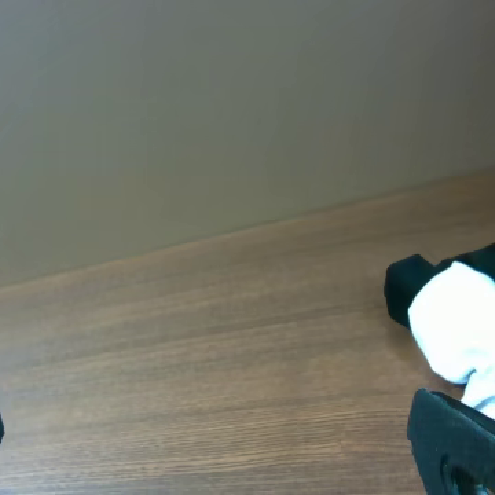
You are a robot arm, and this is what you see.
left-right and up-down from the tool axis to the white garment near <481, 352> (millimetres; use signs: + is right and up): (+171, -103)
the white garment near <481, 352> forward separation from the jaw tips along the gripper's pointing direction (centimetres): 15
